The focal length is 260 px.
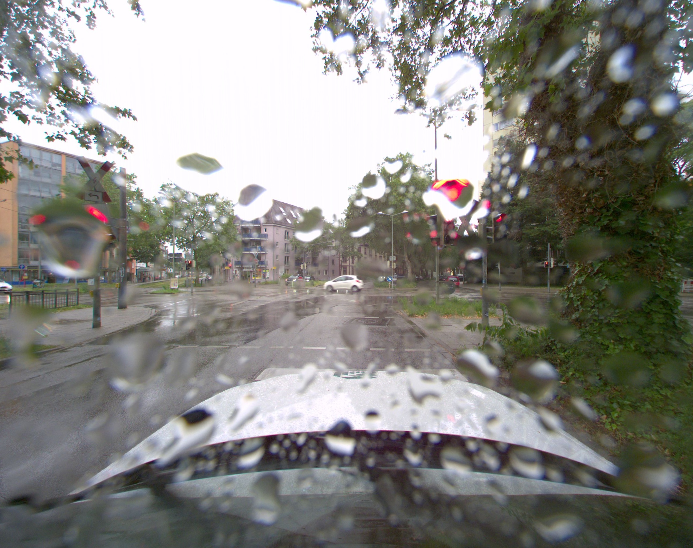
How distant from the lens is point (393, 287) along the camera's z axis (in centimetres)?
2714

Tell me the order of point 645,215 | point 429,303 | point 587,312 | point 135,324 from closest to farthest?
point 587,312 → point 135,324 → point 429,303 → point 645,215

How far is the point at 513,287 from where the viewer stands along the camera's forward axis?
261 inches

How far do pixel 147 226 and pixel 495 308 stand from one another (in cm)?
3807

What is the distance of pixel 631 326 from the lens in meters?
7.78

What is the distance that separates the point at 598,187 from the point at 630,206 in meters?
29.9

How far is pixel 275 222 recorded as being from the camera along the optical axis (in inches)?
2126

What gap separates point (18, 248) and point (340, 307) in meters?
61.1

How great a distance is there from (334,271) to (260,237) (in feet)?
79.9

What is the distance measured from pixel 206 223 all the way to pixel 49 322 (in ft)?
93.4

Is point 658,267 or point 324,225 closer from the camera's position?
point 658,267

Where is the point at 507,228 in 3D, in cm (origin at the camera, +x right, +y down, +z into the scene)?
(404, -113, 673)

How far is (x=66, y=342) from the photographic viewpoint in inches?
238

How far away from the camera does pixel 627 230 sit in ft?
74.9

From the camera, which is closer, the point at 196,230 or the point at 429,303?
the point at 429,303

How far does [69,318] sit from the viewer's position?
9.70 metres

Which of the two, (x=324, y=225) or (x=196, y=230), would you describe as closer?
(x=196, y=230)

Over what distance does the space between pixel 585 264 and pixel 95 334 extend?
162 feet

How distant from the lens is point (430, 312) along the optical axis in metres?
9.54

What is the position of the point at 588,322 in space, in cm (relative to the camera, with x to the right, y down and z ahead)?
(280, 58, 307)

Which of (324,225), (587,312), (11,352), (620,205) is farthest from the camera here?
(324,225)

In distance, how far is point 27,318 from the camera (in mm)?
9789

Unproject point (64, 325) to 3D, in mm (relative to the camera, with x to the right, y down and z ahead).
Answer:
(-9146, 1665, 8255)
